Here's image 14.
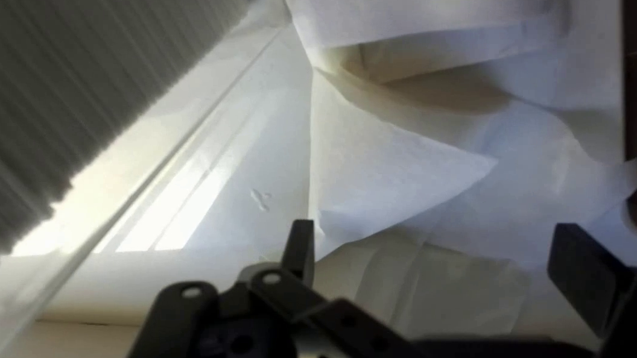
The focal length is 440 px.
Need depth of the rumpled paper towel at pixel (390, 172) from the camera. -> 168mm
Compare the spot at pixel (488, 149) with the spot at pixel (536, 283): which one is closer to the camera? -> The spot at pixel (488, 149)
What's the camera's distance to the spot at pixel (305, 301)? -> 102mm
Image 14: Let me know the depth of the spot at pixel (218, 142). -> 233mm
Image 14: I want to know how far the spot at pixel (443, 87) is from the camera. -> 162mm
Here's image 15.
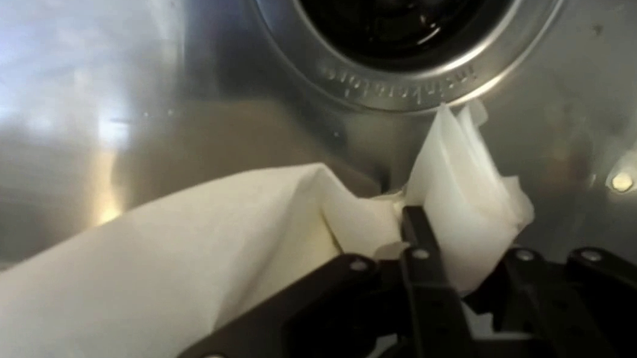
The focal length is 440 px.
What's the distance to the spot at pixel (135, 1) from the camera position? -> 138mm
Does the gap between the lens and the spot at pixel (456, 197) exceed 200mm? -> No
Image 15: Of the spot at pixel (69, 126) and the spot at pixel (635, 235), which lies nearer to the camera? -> The spot at pixel (69, 126)
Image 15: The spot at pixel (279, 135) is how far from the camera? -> 166mm
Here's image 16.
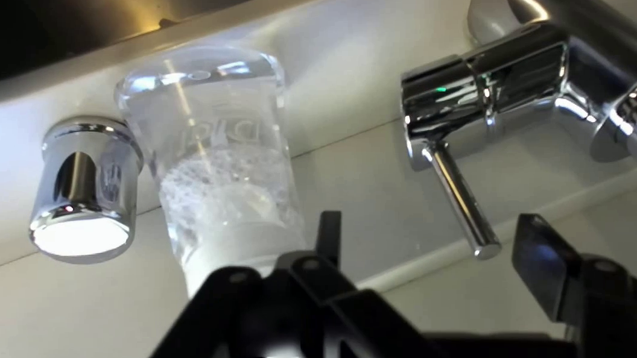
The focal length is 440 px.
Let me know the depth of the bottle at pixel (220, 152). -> 186mm
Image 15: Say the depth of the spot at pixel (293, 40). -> 152mm
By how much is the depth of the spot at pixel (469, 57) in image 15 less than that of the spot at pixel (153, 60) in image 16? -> 51mm
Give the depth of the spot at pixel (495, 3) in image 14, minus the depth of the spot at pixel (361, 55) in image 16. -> -115mm
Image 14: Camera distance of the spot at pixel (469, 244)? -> 215mm
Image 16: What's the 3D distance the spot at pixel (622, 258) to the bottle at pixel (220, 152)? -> 224mm
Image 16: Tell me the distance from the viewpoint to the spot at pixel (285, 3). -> 222mm
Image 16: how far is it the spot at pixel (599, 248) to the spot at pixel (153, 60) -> 259mm
